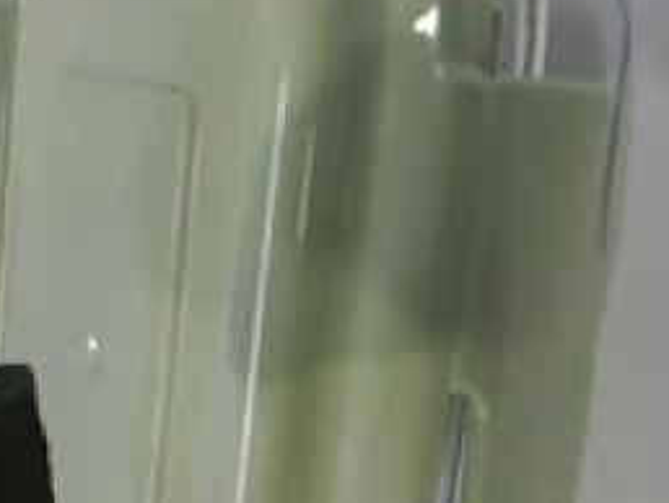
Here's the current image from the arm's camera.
Input: Which is closer to where the photo was taken from, the lunch box seen at (258, 304) or the surface at (92, 117)?
Output: lunch box seen at (258, 304)
Input: Find the distance between the surface at (14, 416) and the camera. Give it in inches. Leave out the unit.
Output: 4.3
Input: How far does the surface at (351, 76) lie from the point of view of this shot, in inches? Leave out the unit.
Output: 5.1
Input: Compared with the surface at (68, 361), is the surface at (1, 429) closer to the camera?
Output: yep
Input: What's the depth to the surface at (343, 385), in inches? Leave out the unit.
Output: 5.3
Input: Could you tell me how far apart the lunch box seen at (258, 304) and the surface at (351, 76) really are, in inches? Leave out the unit.
Output: 1.1
Input: What is the depth value of the surface at (633, 245), in inches? Leave out the unit.
Output: 6.9
